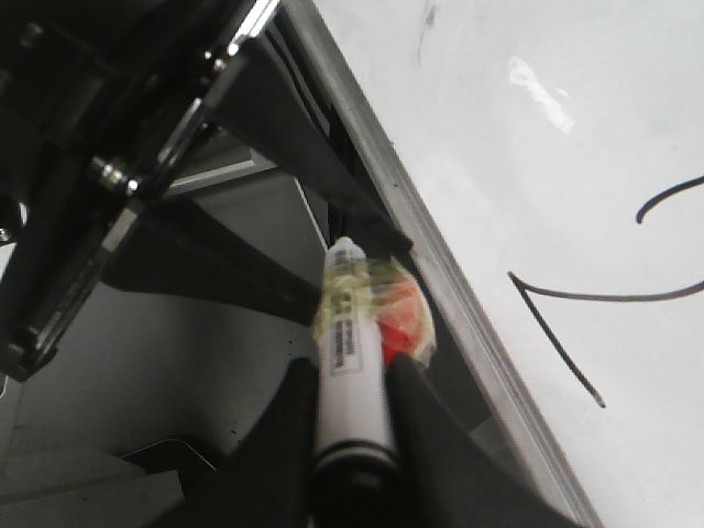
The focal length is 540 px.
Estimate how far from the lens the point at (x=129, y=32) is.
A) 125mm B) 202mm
A)
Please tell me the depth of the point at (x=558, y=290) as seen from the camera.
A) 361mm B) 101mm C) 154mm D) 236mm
D)
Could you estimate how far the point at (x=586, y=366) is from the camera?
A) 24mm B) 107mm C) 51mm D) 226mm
D)
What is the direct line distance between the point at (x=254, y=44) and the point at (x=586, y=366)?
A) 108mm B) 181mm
B)
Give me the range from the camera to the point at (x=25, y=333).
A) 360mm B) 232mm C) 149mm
C)
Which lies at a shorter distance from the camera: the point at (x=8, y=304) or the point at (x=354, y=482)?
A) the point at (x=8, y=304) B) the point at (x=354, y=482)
B)
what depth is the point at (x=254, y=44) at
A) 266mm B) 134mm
B)
